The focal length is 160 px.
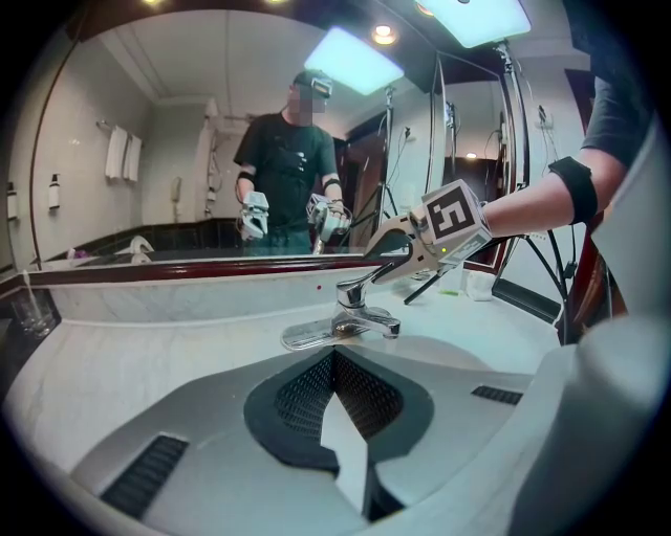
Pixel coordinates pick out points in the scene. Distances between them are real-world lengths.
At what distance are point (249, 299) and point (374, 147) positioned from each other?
1.750 meters

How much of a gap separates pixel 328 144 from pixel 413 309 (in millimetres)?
913

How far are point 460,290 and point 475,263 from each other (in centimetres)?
13.3

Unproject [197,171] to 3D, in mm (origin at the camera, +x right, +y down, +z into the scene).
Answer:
(-1268, -893, 1078)

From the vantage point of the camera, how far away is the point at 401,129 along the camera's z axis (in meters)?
0.873

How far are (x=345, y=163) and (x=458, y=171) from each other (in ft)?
4.362

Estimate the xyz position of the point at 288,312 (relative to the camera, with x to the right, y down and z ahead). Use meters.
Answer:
(-0.102, 0.109, 0.352)

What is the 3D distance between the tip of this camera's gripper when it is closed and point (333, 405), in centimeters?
14.6

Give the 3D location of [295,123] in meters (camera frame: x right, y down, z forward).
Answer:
(-0.196, -0.747, 0.645)

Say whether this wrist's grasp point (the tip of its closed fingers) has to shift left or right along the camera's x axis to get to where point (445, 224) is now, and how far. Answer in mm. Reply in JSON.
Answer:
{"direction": "right", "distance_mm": 125}

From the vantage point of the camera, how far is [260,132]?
612 mm

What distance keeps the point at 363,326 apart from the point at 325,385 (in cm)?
17.7

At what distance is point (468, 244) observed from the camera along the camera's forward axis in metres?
0.147

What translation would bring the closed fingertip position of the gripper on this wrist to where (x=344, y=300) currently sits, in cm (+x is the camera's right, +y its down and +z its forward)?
(1.4, 1.2, 18.0)

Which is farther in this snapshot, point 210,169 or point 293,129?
point 210,169

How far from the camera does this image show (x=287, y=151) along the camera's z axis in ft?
2.247

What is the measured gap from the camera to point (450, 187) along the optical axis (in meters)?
0.154

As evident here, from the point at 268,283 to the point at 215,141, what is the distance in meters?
2.111

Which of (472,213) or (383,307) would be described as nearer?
(472,213)

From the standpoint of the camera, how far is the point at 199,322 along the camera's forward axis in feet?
0.852

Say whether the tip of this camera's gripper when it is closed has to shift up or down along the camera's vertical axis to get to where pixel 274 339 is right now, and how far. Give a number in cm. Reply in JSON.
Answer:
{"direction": "down", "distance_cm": 8.5}

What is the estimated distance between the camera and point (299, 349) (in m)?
0.256

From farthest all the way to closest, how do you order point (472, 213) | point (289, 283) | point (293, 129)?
point (293, 129) > point (289, 283) > point (472, 213)

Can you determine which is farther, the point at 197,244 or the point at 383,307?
the point at 197,244

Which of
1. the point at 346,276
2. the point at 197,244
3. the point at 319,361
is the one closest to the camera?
the point at 319,361

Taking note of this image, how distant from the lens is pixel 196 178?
109.1 cm

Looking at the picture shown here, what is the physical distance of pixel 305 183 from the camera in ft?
2.617
